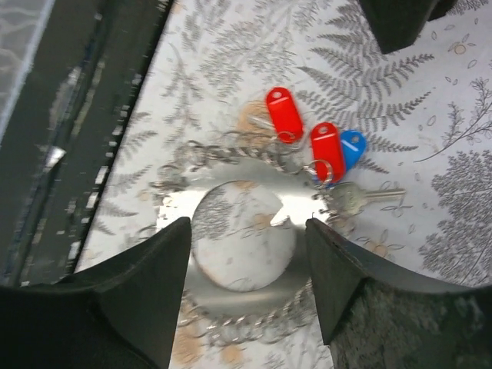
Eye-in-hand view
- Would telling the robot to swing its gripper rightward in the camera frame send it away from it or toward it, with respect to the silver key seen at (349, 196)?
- toward it
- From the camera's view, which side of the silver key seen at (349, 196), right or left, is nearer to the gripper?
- left
